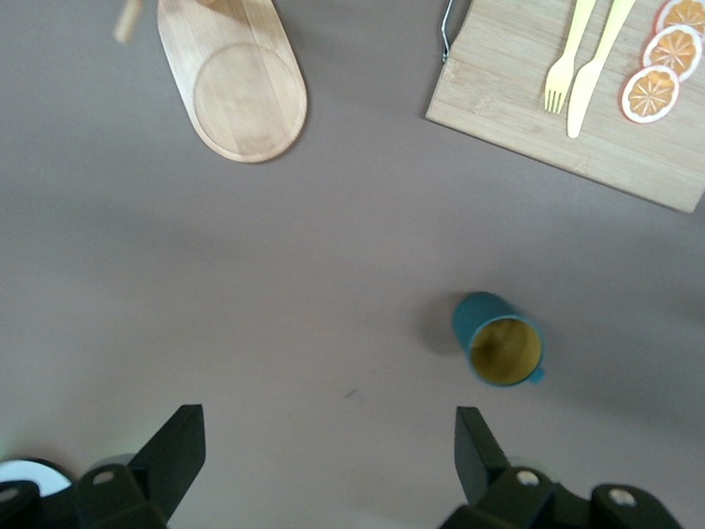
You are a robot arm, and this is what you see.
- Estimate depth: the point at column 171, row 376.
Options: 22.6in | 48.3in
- 22.6in
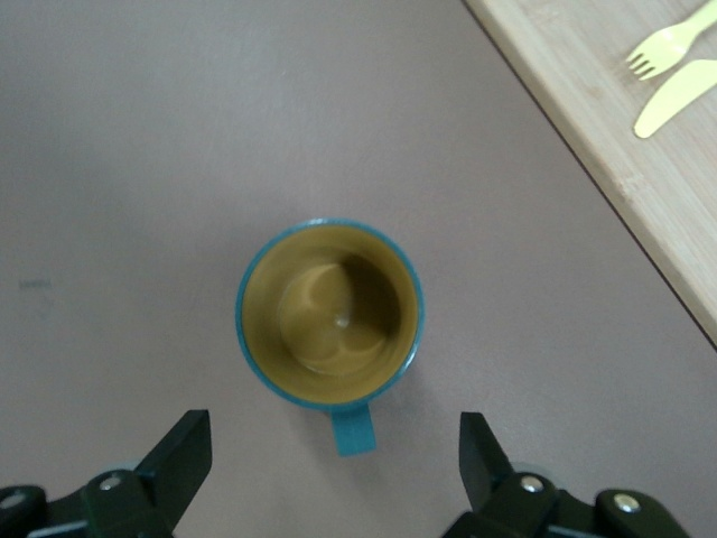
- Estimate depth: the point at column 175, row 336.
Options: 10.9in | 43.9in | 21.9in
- 10.9in
